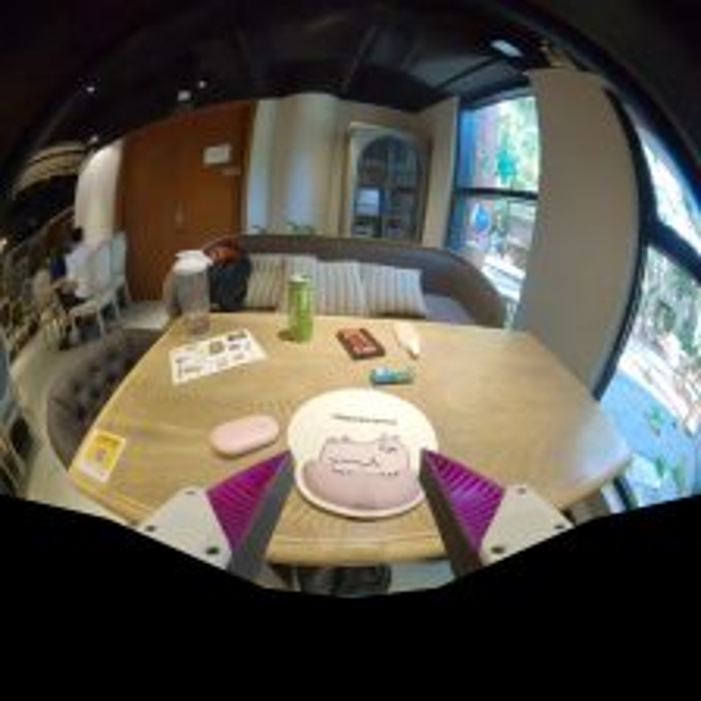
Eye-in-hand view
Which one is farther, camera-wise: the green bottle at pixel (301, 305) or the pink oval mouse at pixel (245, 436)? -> green bottle
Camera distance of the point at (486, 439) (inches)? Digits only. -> 16.1
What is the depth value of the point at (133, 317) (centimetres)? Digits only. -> 244.5
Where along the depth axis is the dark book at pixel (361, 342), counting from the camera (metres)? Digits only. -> 0.642
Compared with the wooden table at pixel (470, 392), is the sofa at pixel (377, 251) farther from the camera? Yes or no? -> Yes.
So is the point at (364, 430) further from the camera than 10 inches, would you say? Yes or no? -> Yes.
